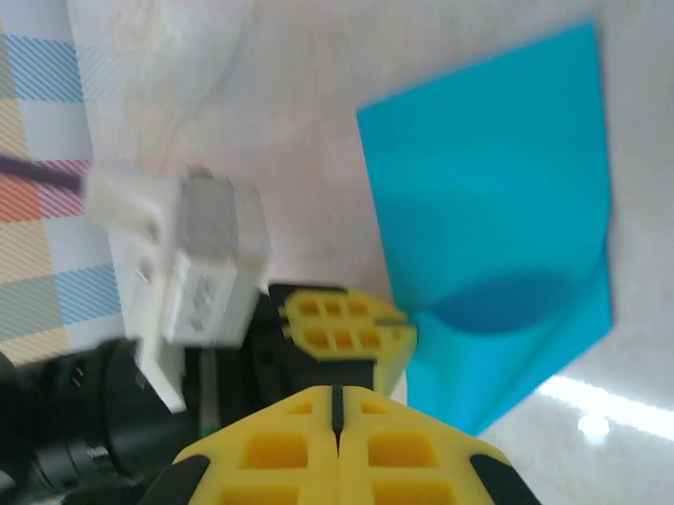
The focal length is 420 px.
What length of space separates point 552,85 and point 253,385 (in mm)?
146

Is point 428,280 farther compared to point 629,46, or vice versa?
point 428,280

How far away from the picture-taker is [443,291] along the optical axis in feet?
0.597

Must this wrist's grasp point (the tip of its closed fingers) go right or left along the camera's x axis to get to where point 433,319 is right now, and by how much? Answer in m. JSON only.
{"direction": "right", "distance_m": 0.043}

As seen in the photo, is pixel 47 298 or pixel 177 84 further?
pixel 47 298

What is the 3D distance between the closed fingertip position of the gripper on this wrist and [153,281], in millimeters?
64

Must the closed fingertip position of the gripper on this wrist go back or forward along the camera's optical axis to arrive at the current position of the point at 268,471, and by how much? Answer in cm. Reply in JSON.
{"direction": "back", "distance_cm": 3.4}

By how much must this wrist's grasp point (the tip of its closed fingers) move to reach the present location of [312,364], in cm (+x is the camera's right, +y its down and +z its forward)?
(-0.9, 0.6, 6.2)

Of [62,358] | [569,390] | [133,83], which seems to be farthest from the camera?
[133,83]

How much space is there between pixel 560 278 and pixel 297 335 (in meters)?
0.099

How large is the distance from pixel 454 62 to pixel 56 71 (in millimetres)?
682

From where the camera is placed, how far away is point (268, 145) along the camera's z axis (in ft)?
0.869

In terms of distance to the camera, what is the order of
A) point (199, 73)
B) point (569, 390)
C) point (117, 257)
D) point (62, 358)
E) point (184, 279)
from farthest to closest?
point (117, 257) > point (199, 73) > point (62, 358) > point (569, 390) > point (184, 279)

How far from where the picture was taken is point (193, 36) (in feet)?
1.028

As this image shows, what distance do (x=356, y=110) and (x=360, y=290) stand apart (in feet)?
0.303

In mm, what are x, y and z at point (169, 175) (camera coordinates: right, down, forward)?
(-160, -77, 404)

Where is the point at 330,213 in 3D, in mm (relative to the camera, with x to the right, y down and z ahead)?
(-1, -23, 231)

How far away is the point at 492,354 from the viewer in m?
0.158

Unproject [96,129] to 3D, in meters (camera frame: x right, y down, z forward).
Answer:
(-0.336, -0.177, 0.586)

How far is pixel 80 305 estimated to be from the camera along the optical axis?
0.676m

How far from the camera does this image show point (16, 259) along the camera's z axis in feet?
2.010

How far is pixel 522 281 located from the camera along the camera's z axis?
15.3cm

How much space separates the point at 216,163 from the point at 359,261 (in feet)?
0.544

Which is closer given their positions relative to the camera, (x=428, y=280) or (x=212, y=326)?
(x=212, y=326)

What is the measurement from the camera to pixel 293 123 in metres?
0.240

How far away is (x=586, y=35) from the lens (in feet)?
0.408

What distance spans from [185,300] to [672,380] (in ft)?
0.487
